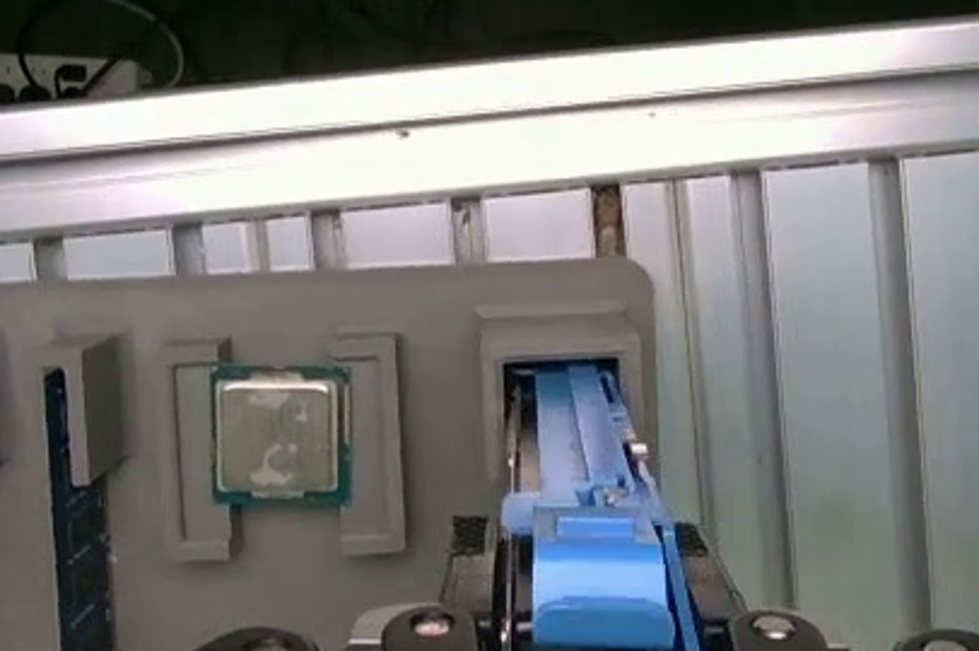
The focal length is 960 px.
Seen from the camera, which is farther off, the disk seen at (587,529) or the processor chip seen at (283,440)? processor chip
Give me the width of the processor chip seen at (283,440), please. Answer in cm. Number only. 3.5
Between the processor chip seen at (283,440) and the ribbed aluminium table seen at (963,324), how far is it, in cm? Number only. 19.4
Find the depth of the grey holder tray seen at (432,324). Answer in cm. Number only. 26.4
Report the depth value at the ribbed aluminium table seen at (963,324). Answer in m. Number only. 0.275
